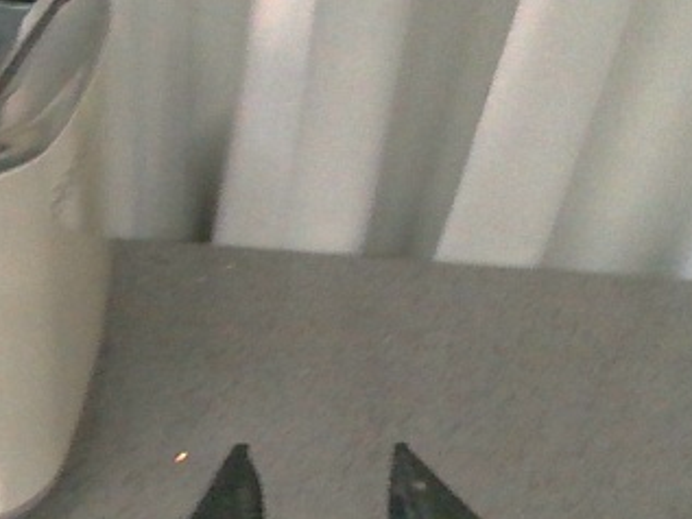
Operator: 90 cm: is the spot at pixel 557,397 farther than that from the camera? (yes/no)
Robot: No.
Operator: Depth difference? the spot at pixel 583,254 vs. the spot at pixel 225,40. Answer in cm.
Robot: 10.3
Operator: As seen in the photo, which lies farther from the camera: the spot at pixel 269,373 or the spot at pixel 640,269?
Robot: spot at pixel 640,269
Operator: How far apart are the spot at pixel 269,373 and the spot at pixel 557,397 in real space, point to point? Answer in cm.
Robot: 16.4
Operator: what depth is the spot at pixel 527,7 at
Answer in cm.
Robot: 51.6
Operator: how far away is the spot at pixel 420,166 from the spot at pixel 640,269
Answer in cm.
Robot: 17.7
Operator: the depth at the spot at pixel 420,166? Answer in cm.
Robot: 58.5
